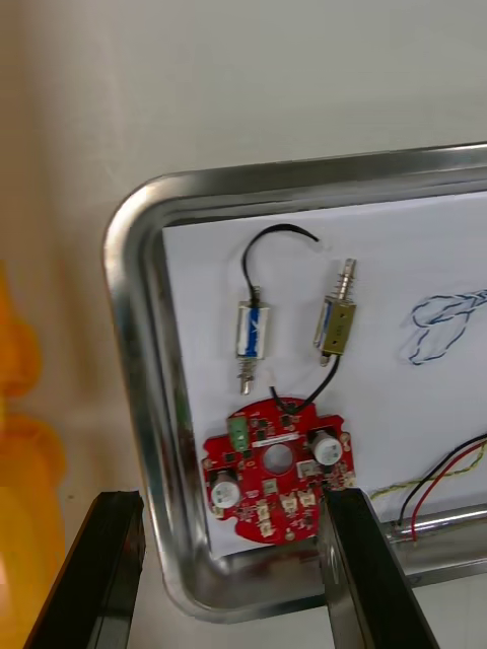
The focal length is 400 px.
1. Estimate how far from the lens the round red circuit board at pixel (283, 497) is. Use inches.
It's roughly 9.4in from the lens.
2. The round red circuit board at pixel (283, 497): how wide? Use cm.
Somewhere near 9.1cm.
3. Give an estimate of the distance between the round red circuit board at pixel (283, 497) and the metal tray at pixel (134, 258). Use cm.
~16.5cm
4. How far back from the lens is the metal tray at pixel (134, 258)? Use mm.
191mm from the camera.
